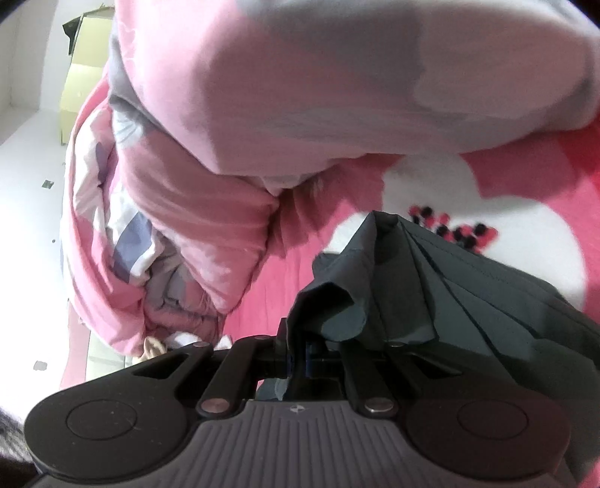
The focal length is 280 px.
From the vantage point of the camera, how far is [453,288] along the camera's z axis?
15.0 cm

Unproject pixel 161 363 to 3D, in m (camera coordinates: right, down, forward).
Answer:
(-0.041, 0.032, 0.071)

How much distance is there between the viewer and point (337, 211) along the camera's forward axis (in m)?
0.31

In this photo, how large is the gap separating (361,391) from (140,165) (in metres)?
0.26

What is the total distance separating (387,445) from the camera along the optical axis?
4.2cm

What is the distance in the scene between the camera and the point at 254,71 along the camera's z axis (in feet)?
0.29

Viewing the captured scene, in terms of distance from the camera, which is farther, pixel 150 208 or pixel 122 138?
pixel 150 208

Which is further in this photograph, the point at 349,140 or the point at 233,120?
the point at 349,140

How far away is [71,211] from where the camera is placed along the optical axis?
362 millimetres

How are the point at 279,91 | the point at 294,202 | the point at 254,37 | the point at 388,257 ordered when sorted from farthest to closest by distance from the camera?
the point at 294,202 → the point at 388,257 → the point at 279,91 → the point at 254,37

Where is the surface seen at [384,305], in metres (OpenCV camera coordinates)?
(0.056, 0.032, 0.170)

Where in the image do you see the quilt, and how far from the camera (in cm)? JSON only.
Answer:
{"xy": [300, 94], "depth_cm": 10.4}

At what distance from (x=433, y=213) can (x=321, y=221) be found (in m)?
0.15

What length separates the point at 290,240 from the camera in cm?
39.0

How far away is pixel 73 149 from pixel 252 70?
0.49 meters

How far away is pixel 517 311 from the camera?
0.370ft

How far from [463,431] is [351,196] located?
0.888ft

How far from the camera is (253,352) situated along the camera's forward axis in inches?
3.42
